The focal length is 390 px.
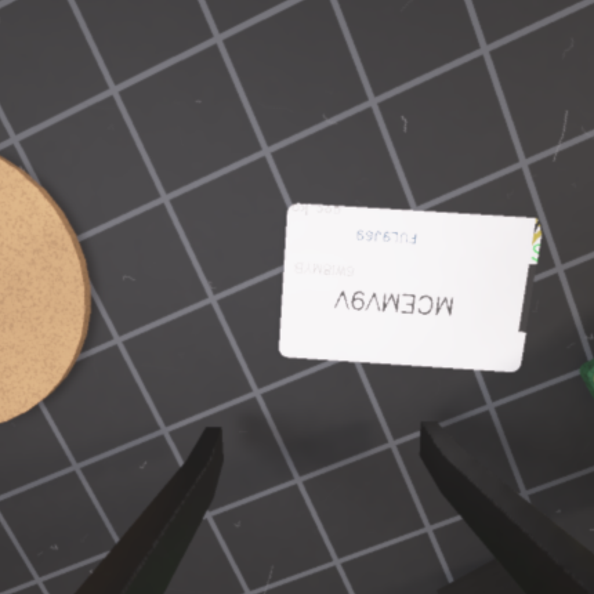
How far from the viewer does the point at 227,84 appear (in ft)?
0.42

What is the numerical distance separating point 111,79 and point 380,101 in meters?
0.09

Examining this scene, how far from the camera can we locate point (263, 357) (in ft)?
0.47

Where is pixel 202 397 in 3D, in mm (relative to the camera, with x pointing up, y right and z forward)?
(-37, -35, 146)

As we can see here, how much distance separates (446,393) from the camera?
5.73 inches

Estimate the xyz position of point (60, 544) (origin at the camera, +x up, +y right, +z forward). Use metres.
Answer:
(-0.099, -0.094, 0.156)

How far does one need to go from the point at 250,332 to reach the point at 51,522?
11.2 cm

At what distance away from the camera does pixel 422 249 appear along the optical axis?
135 mm

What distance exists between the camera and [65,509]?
153mm

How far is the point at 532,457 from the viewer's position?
5.90 inches

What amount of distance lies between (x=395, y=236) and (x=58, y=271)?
116 millimetres

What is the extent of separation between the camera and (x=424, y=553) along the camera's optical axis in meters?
0.16

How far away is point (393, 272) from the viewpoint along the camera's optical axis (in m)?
0.14

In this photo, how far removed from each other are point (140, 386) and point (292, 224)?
81 mm

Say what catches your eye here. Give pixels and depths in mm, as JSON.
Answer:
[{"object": "card", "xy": [408, 286], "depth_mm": 138}]
